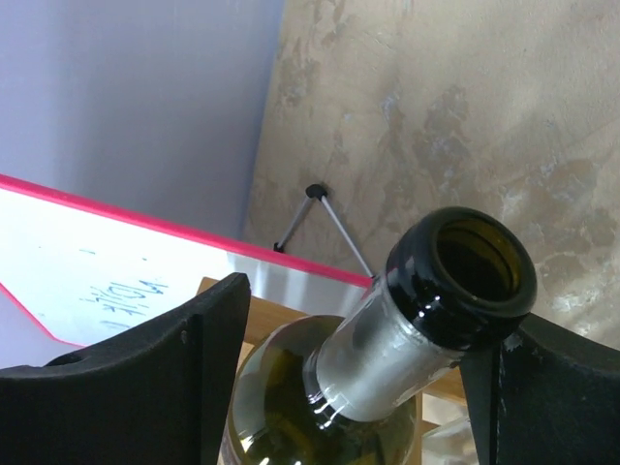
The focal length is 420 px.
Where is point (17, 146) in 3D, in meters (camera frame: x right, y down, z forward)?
(-0.215, -0.063, 0.333)

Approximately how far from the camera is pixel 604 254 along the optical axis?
19.6 centimetres

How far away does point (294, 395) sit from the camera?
135 millimetres

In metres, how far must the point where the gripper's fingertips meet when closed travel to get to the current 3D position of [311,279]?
0.105

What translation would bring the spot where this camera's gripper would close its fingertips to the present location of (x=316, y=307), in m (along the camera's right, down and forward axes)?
(-0.009, 0.034, 0.142)

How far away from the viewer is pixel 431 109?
259 millimetres

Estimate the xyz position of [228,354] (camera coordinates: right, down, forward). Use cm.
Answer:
(-2.4, 3.6, 12.7)

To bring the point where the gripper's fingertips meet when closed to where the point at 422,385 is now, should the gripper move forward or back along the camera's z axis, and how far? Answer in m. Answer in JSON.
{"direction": "back", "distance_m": 0.051}

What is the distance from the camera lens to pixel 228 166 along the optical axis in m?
0.483

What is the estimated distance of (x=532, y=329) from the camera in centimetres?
8.9

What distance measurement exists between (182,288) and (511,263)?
10.16 inches

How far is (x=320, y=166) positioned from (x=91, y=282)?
8.00 inches

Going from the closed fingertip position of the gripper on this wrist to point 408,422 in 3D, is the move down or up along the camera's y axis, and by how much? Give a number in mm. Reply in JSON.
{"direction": "down", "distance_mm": 51}

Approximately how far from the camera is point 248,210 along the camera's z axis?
55.3 centimetres

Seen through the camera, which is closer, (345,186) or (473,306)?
(473,306)

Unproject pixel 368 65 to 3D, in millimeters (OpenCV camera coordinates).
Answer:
(41, -117, 293)

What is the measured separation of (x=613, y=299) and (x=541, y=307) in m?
0.042

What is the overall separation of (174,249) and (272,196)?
9.50 inches

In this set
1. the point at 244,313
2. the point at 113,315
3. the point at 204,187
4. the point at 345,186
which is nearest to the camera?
the point at 244,313

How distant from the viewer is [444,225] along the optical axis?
0.080 meters

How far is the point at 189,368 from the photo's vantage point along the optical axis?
9.8 cm

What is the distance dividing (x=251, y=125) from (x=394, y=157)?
205 millimetres

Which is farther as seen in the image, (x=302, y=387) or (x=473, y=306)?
(x=302, y=387)

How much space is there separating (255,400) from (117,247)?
0.155 m

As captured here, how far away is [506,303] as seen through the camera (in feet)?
0.247

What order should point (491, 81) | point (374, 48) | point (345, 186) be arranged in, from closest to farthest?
1. point (491, 81)
2. point (374, 48)
3. point (345, 186)

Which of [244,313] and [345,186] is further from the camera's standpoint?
[345,186]
